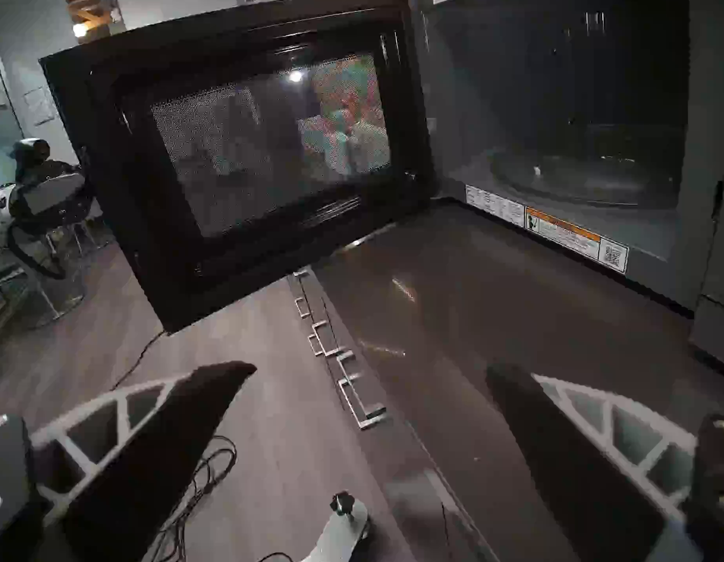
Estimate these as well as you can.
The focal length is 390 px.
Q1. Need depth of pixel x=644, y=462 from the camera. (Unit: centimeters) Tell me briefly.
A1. Roughly 6.2 cm from the viewpoint.

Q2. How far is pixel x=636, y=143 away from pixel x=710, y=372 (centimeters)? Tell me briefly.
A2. Around 38.7 cm.

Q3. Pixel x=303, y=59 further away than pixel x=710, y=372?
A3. Yes

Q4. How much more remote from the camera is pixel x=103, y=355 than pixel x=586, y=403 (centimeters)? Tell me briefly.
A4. I'd say 195.6 cm.

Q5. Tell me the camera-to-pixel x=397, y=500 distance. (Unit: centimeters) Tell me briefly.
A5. About 102.5 cm from the camera.

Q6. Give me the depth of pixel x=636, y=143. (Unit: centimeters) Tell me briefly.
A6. I'd say 48.6 cm.

